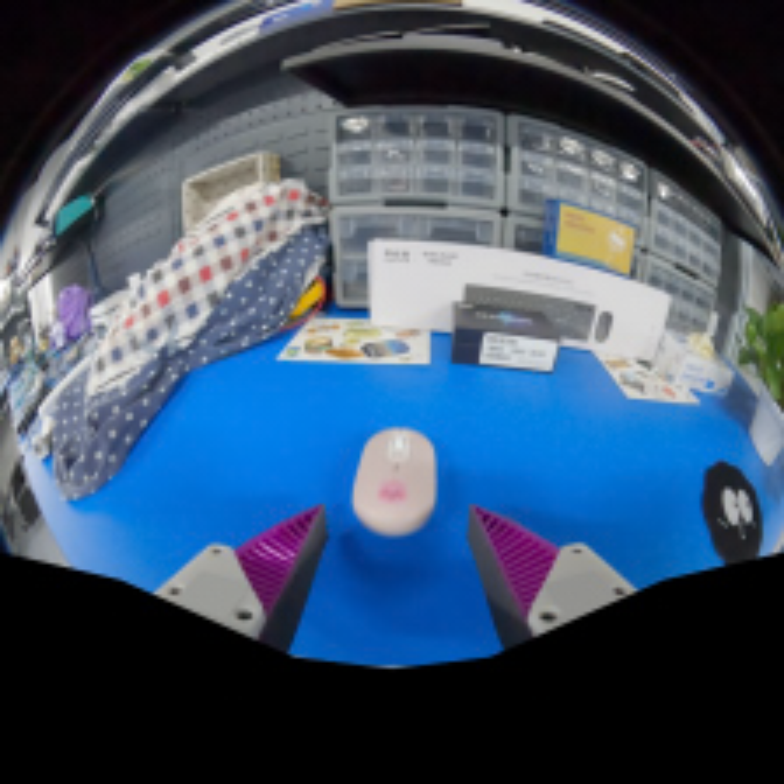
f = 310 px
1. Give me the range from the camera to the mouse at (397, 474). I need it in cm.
21.1
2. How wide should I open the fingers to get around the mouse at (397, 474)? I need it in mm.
58
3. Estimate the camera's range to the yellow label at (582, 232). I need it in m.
0.340
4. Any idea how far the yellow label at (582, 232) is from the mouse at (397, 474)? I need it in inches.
16.6
